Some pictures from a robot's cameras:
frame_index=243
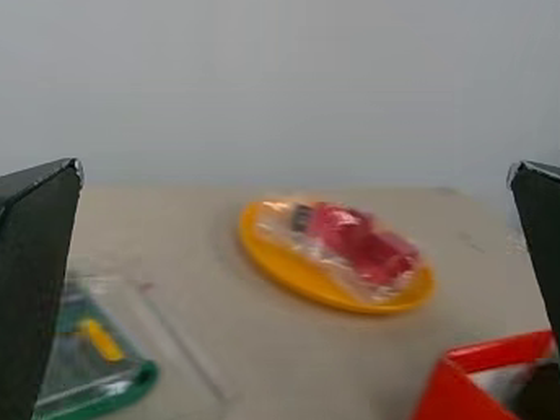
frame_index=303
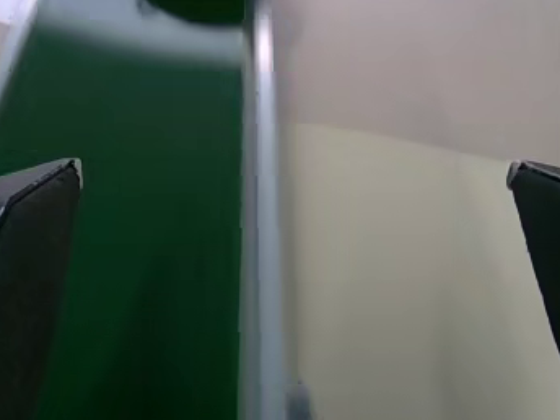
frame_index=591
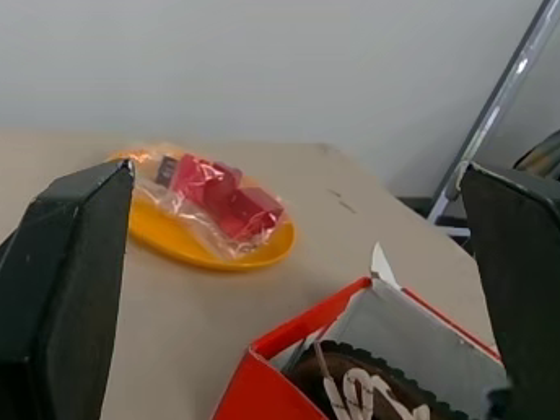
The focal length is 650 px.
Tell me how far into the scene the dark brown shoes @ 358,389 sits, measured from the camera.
Depth: 336 mm.

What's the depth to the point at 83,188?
It's roughly 82 mm from the lens.

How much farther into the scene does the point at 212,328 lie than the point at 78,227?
Estimated 402 mm.

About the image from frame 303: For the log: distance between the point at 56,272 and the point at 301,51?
Looks like 257 mm.

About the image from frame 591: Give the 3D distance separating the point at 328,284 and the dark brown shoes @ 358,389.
I get 262 mm.

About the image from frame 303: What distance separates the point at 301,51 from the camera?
Estimated at 327 mm.

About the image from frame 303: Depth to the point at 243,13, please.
Somewhere near 255 mm.

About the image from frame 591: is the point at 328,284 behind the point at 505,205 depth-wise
yes

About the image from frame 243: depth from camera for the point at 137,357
It's roughly 383 mm from the lens.

